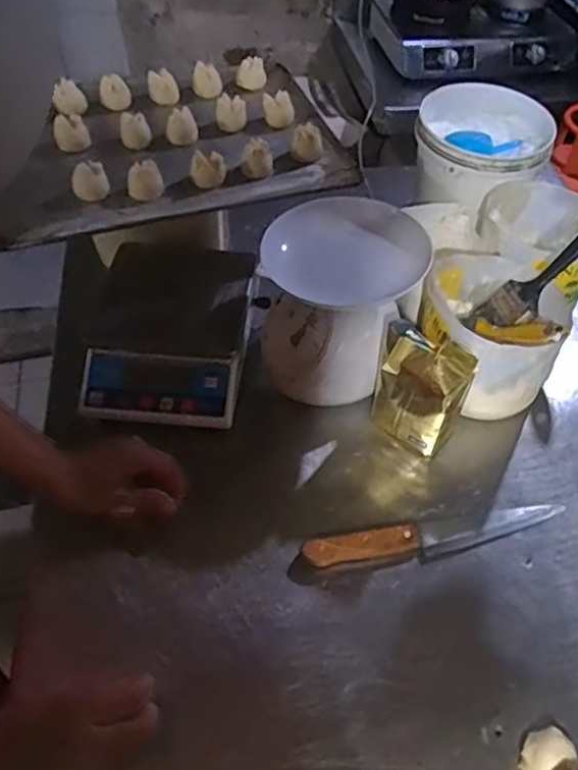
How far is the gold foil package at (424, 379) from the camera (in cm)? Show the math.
Opposite edges: (450, 341), (402, 446)
True size parallel to the image plane ≈ 13.6 cm
Apparent size = √((450 − 402)² + (446 − 341)²) = 115 px
Focal length ≈ 630 px
Depth = focal length × true size / apparent size = 630 × 13.6 / 115 = 74.5 cm
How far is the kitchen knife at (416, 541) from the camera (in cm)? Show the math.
Opposite edges: (300, 550), (564, 510)
True size parallel to the image plane ≈ 29.9 cm
Apparent size = √((564 − 300)² + (550 − 510)²) = 267 px
Depth = focal length × true size / apparent size = 630 × 29.9 / 267 = 70.6 cm
